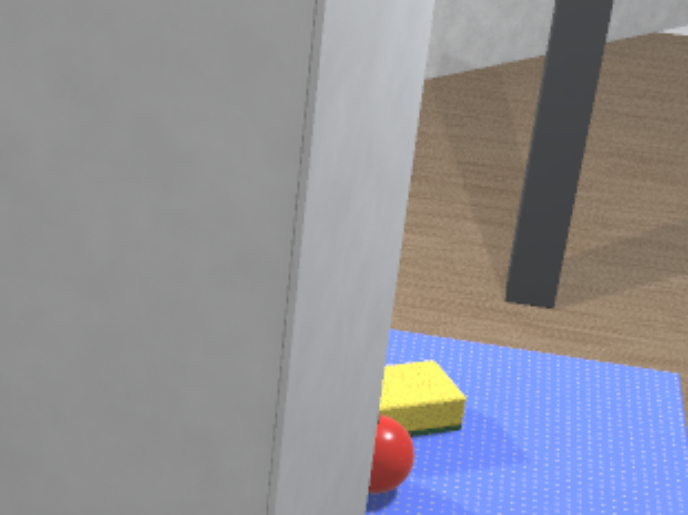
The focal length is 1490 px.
Which is the closer of the two, the surface at (345, 274) or the surface at (469, 433)? Answer: The surface at (345, 274)
please estimate depth for the surface at (276, 76)
[inches] Answer: Approximately 34.6 inches
How much distance separates the camera from the surface at (353, 305) (inches)? Answer: Approximately 43.4 inches
I'm trying to figure out if the surface at (362, 429) or the surface at (329, 342) is closer to the camera. Which? Answer: The surface at (329, 342)
